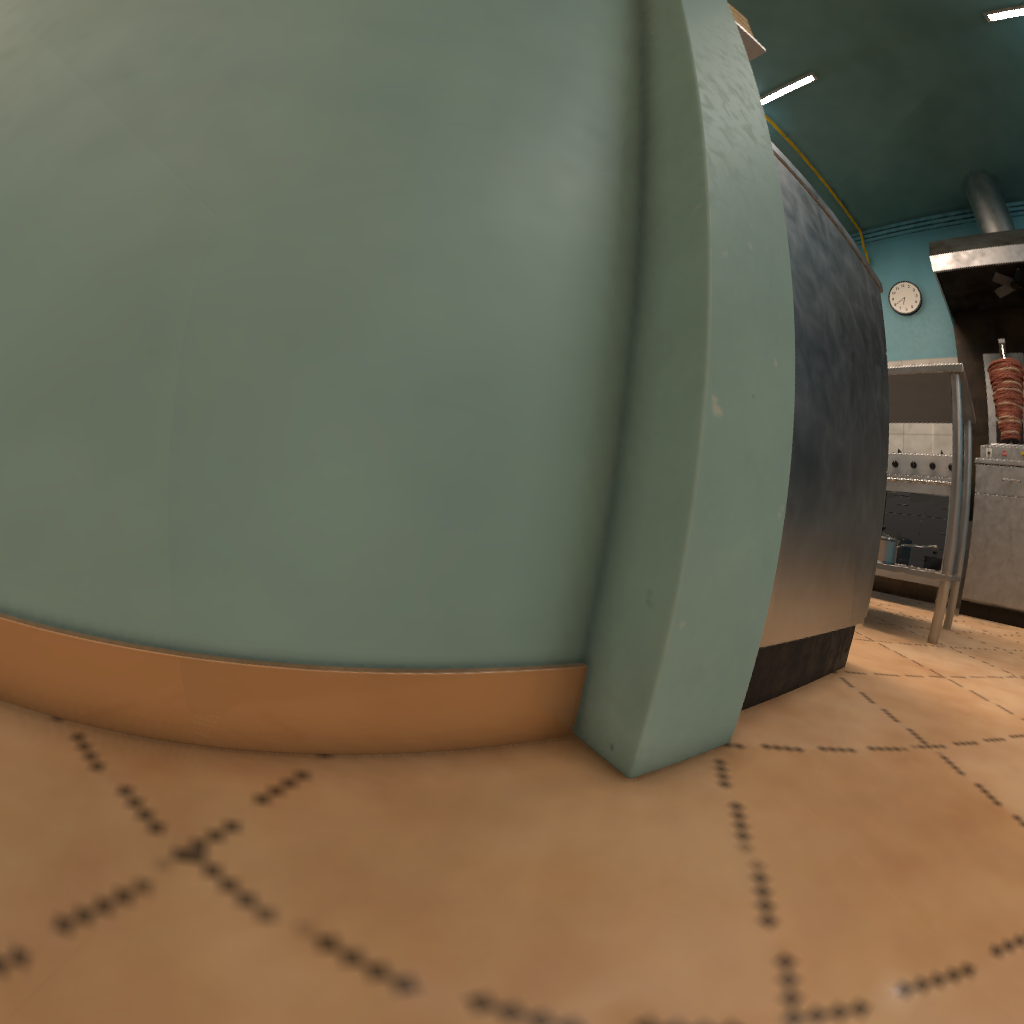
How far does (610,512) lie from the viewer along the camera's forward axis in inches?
16.13

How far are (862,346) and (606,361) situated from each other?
2.105ft

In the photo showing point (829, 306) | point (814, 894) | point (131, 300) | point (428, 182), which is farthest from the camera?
point (829, 306)

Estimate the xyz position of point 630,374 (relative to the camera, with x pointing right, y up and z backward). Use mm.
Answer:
(116, 134, -404)

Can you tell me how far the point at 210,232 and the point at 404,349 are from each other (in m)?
0.190

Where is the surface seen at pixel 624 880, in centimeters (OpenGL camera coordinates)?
(7.2, -23.5, -20.4)

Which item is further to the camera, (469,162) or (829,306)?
(829,306)

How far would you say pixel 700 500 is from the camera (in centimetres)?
32.4

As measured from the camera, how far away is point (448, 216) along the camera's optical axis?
311 mm

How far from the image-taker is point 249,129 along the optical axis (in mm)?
220

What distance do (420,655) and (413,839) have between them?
14.9 cm

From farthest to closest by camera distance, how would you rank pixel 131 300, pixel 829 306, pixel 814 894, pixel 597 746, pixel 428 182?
1. pixel 829 306
2. pixel 597 746
3. pixel 428 182
4. pixel 131 300
5. pixel 814 894

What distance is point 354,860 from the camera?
193 millimetres

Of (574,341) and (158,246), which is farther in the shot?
(574,341)

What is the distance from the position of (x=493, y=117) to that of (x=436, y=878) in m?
0.625

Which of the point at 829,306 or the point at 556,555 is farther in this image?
the point at 829,306

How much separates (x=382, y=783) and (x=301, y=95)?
0.588 metres

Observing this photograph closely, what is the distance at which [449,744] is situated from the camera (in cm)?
34.6

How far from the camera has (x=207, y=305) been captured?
0.239m

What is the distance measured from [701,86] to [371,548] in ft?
2.074

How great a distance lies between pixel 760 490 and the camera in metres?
0.364

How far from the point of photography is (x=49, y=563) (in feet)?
0.640

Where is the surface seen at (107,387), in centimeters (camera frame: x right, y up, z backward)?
(-29.0, 8.9, -21.0)
